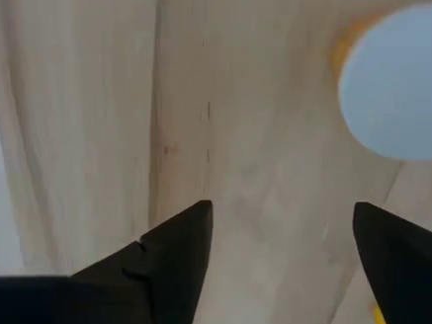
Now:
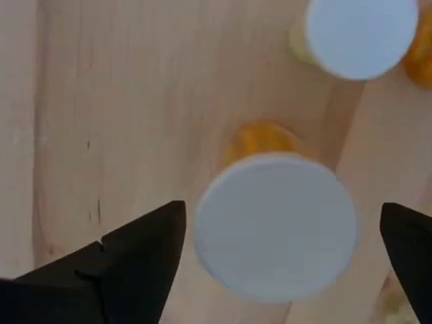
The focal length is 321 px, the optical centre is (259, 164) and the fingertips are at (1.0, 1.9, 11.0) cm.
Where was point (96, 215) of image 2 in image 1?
[206, 114]
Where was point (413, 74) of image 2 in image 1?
out of view
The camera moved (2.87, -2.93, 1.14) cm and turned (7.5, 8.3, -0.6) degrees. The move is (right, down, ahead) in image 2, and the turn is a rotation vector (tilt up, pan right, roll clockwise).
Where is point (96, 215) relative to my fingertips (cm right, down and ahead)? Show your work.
Same point in image 1: (206, 114)
Lens distortion: small
With the camera's turn undone = (206, 114) rotated by (-7.5, -8.3, 0.6) degrees = (158, 155)
Disparity in x = 158 - 96 = 62 px
Pixels from centre = 158 - 259 = -101 px
Depth = (focal length · move right - pixels from centre · move ahead) / disparity = (321 · 2.87 - (-101) · 1.14) / 62 = (921.27 - (-115.14)) / 62 = 1036.41 / 62 = 16.7 cm
Right of the camera = (x - centre x) · depth / focal length = (96 - 259) · 16.7 / 321 = -8.5 cm
Down from the camera = (y - centre y) · depth / focal length = (215 - 164) · 16.7 / 321 = 2.7 cm
From the fingertips = (right, down, depth) - fingertips = (-8.5, 2.7, 16.7) - (1.0, 1.9, 11.0) = (-9.5, 0.8, 5.7) cm
Between the fingers? no
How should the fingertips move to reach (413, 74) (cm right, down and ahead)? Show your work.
Same point in image 1: out of view, so can't triangulate
Estimated depth ≈ 14.0 cm
Right of the camera = (x - centre x) · depth / focal length = (413 - 259) · 14.0 / 321 = 6.7 cm
Down from the camera = (y - centre y) · depth / focal length = (74 - 164) · 14.0 / 321 = -3.9 cm
From the fingertips = (right, down, depth) - fingertips = (6.7, -3.9, 14.0) - (1.0, 1.9, 11.0) = (5.7, -5.8, 3.0) cm
Between the fingers? no
